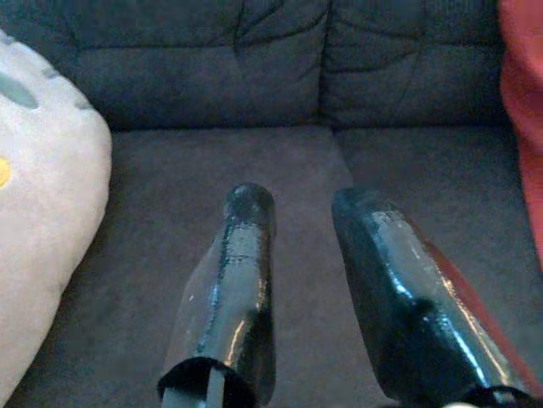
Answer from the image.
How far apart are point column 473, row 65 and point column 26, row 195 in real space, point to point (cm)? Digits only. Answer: 57.4
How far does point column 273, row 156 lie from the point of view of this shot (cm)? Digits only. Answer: 48.5
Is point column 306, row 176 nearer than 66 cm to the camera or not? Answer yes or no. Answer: yes
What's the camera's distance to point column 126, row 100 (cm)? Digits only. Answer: 50.6
